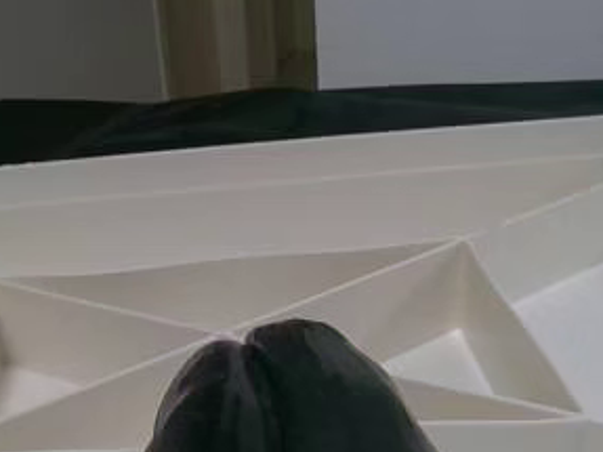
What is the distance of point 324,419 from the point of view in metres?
0.073

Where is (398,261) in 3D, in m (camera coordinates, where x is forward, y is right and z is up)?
(0.271, 0.029, -0.011)

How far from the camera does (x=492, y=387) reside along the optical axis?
0.823ft

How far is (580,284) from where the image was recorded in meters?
0.310

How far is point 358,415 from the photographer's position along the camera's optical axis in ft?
0.244

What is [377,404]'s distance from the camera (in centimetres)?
7.6

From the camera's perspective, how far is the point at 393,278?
10.50 inches

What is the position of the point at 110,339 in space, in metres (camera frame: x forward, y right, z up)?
(0.256, -0.059, -0.035)

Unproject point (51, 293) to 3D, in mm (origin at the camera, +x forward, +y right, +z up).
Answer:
(261, -79, -21)

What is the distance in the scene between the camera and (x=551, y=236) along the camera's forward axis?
30.4cm

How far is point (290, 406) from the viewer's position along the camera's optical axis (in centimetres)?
7.4

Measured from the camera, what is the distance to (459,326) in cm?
28.1
